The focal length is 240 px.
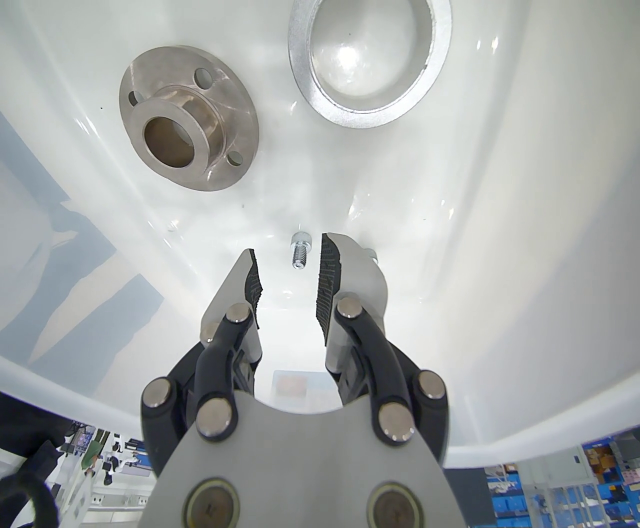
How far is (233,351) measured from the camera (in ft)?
0.244

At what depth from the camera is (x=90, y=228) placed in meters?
0.147

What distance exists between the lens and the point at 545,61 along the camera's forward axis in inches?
2.96

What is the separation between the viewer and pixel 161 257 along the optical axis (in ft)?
0.550

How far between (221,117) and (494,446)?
0.620 feet

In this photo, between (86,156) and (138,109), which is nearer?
(138,109)

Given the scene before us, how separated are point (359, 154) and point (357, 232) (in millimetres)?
46

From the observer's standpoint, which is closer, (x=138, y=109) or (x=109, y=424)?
(x=138, y=109)

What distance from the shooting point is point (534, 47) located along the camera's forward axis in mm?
73

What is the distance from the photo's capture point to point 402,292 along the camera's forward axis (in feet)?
0.578

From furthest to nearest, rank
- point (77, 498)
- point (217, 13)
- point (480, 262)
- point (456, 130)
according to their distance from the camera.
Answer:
point (77, 498) > point (480, 262) > point (456, 130) > point (217, 13)

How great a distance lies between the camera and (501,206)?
0.389ft

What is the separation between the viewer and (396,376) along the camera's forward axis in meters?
0.067

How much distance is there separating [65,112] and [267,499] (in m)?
0.160

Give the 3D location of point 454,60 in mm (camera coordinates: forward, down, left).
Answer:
(79, -69, -52)

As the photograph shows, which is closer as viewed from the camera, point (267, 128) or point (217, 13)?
point (217, 13)

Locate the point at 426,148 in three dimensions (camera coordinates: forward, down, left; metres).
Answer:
(0.102, -0.046, -0.052)

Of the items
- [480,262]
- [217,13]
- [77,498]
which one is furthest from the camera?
[77,498]

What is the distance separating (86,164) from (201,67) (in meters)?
0.090

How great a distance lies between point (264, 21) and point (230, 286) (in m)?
0.096

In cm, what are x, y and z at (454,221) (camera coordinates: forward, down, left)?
(12.8, -1.8, -8.0)

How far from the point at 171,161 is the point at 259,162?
0.121ft

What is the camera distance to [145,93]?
85 millimetres
